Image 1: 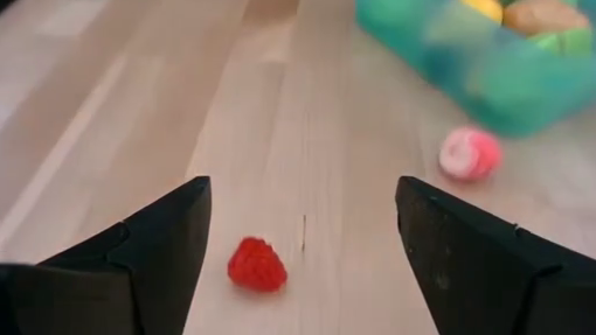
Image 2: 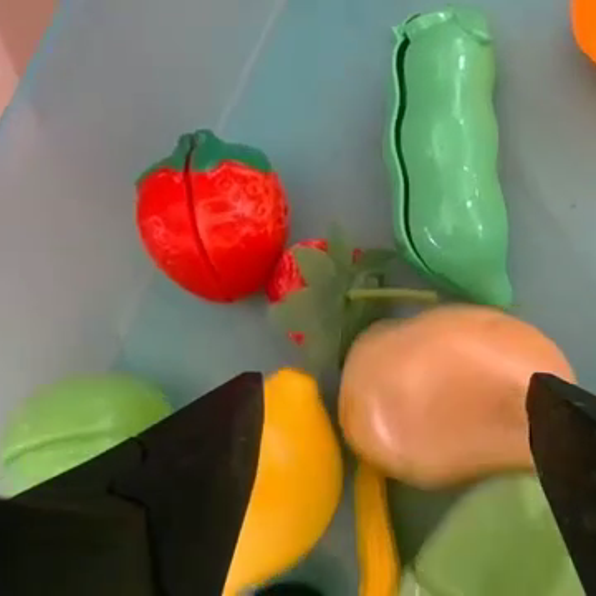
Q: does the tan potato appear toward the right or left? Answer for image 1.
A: right
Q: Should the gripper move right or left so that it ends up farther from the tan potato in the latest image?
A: left
